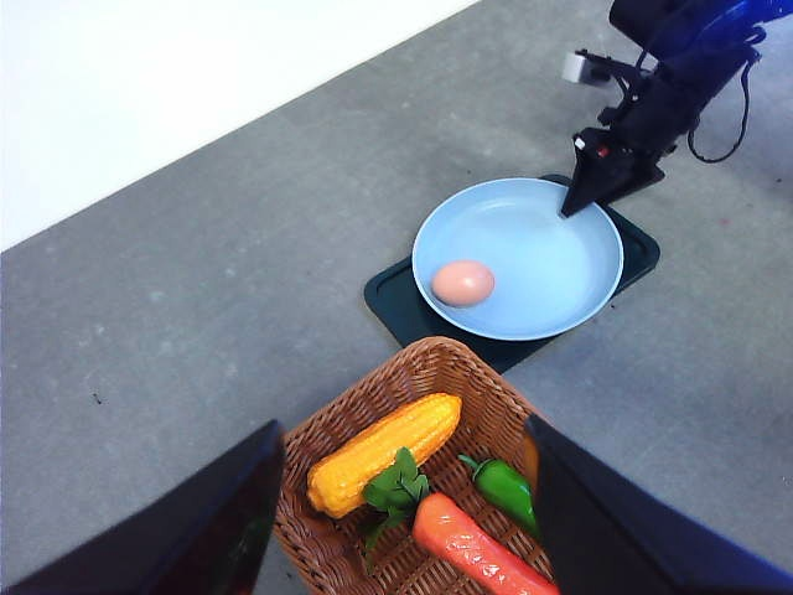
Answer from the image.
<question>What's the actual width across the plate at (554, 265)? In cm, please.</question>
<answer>20.7cm</answer>
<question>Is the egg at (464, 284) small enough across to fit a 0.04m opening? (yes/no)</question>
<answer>no</answer>
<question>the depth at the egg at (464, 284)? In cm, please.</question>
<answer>54.2cm</answer>
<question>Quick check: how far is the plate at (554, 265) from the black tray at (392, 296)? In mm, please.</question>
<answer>172mm</answer>
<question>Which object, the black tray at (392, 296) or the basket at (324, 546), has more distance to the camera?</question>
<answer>the black tray</answer>
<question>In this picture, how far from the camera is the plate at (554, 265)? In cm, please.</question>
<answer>58.4cm</answer>
